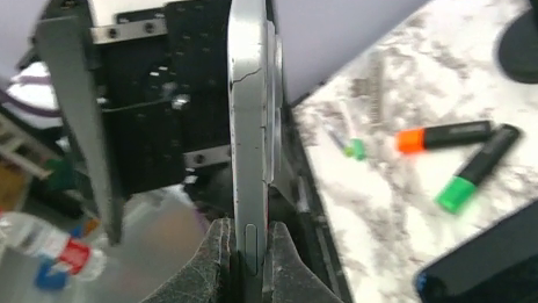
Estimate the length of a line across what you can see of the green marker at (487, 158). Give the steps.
Physical span ≈ 10.6 cm
Edges: (443, 208), (515, 128)
Span in pixels = sqrt((515 - 443)^2 + (208 - 128)^2) = 108 px
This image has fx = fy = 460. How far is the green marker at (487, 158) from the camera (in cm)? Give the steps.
Depth = focal length * physical span / span in pixels = 460 * 10.6 / 108 = 45.1 cm
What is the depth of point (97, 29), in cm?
24.5
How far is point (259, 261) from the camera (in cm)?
11.3
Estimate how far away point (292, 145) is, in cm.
70.1
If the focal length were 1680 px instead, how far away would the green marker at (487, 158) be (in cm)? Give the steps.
Depth = focal length * physical span / span in pixels = 1680 * 10.6 / 108 = 164.9 cm
